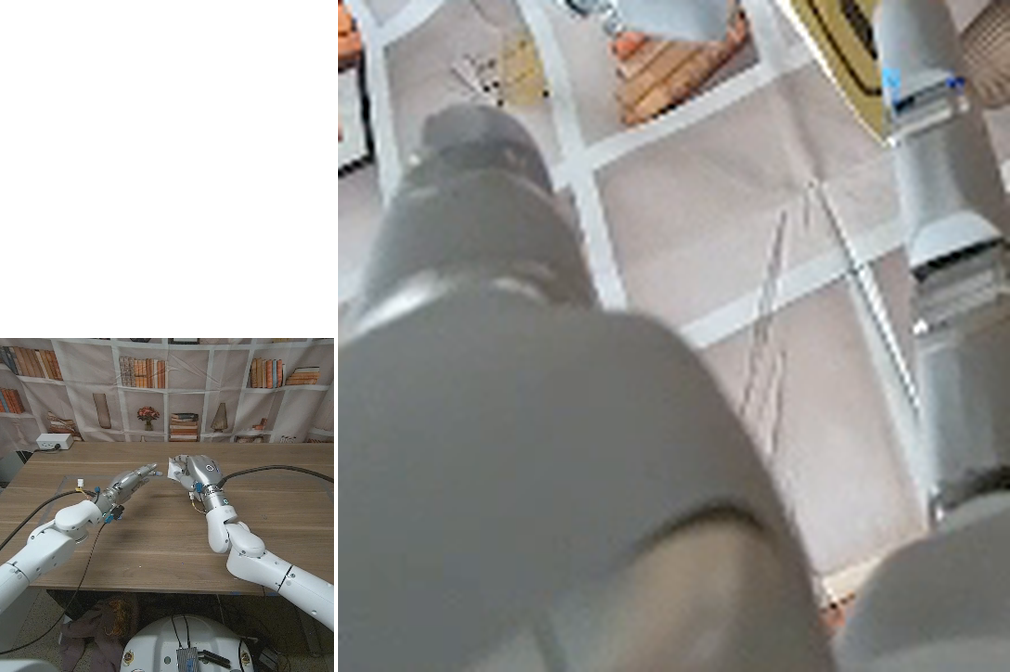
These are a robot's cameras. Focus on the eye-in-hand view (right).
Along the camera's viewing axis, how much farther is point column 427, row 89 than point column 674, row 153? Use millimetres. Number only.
133
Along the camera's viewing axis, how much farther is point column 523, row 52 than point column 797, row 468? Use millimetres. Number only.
207
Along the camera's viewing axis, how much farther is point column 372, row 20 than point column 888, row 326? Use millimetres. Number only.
301
